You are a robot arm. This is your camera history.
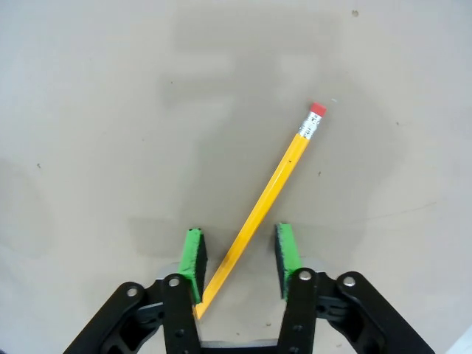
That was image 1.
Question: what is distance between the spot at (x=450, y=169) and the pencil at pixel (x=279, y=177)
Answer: Straight line: 4.6 inches.

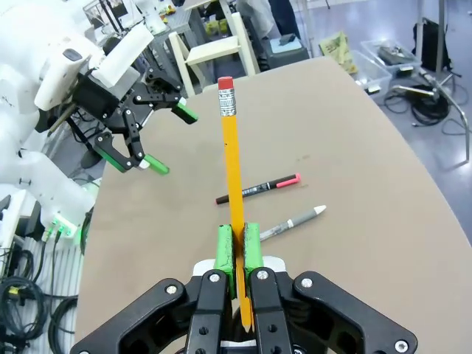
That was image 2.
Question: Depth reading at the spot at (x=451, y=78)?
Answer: 62.2 inches, roughly.

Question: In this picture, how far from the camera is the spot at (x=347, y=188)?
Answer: The spot at (x=347, y=188) sits about 14.1 inches away.

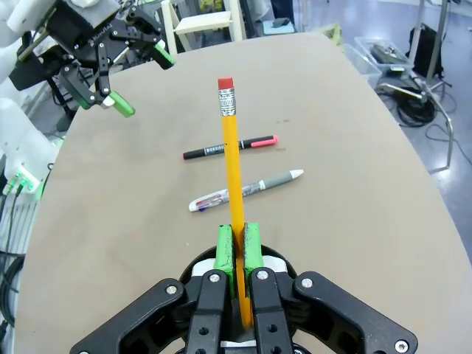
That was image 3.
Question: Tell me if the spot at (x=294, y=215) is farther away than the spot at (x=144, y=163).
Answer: no

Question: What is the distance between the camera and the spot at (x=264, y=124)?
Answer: Around 15.2 inches.

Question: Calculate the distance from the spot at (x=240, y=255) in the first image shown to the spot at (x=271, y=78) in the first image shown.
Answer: Roughly 3.9 inches.

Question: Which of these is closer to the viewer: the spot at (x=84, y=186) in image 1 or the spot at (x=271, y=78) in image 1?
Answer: Closer: the spot at (x=271, y=78) in image 1

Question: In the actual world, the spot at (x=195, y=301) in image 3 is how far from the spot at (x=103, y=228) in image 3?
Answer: It comes to 10.9 inches.

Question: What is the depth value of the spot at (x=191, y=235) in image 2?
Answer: 15.2 inches or so.

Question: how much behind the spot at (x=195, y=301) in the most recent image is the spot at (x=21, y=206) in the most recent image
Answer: 18.1 inches farther.

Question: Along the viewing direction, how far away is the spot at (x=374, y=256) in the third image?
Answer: 9.7 inches from the camera.

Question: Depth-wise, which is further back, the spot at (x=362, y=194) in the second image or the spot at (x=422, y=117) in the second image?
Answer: The spot at (x=422, y=117) in the second image.

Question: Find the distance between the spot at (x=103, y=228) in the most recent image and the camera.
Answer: 12.4 inches or so.

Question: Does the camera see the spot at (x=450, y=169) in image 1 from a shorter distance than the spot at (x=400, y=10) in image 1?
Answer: no

